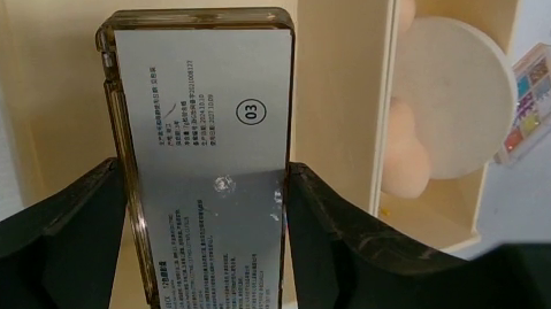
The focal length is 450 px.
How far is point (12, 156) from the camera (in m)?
0.144
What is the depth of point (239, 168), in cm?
13.7
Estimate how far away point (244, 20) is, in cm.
11.7
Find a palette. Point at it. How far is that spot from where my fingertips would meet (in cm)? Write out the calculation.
Where the fingertips would meet: pixel (206, 170), depth ≈ 14.9 cm
Palette: pixel (542, 100), depth ≈ 34.3 cm
Forward = object depth - fingertip depth = 34.3 - 14.9 = 19.4 cm
Right of the fingertips ≈ 25.1 cm
Down from the fingertips ≈ -3.1 cm
Distance = √(forward² + right² + down²) = √(19.4² + 25.1² + (-3.1)²) = 31.9 cm
